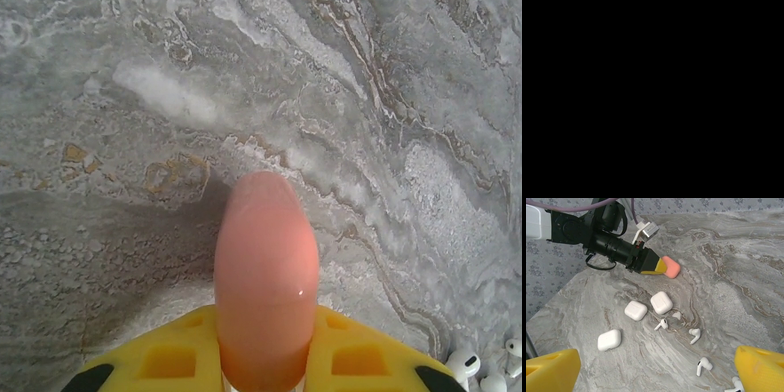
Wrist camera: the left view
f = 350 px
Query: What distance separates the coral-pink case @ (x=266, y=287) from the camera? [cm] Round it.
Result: 6 cm.
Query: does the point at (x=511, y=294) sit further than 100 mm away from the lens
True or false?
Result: True.
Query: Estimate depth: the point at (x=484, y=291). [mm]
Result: 258 mm.
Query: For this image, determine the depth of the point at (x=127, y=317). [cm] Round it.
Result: 10 cm.
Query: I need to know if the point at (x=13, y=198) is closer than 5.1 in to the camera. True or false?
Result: True.
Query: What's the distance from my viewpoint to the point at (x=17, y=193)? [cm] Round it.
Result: 8 cm.
